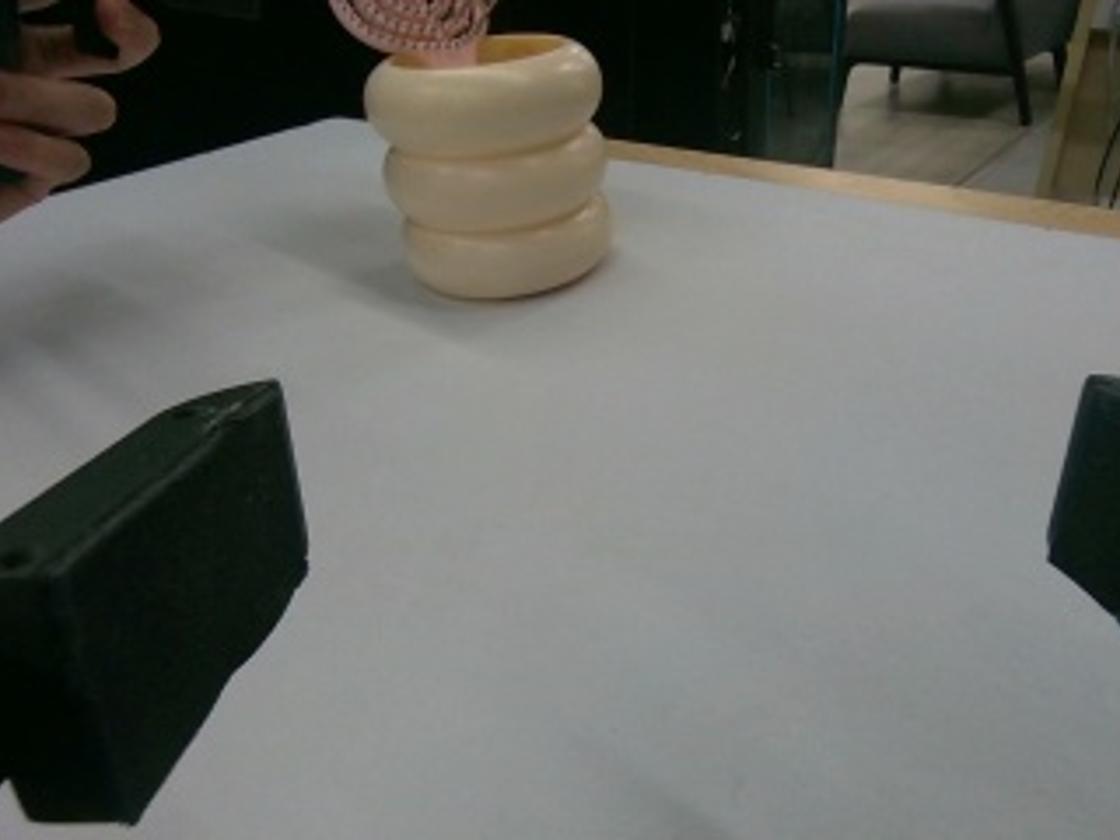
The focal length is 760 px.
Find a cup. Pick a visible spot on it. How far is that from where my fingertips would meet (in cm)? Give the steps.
Where the fingertips would meet: at (681, 464), depth ≈ 11.2 cm
Cup: at (491, 166), depth ≈ 31.4 cm
Forward = object depth - fingertip depth = 31.4 - 11.2 = 20.2 cm
Right of the fingertips ≈ -6.2 cm
Down from the fingertips ≈ -11.1 cm
Total distance = √(forward² + right² + down²) = √(20.2² + (-6.2)² + (-11.1)²) = 23.9 cm
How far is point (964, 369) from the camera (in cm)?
27.6
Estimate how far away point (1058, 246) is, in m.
0.36
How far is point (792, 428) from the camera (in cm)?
25.4
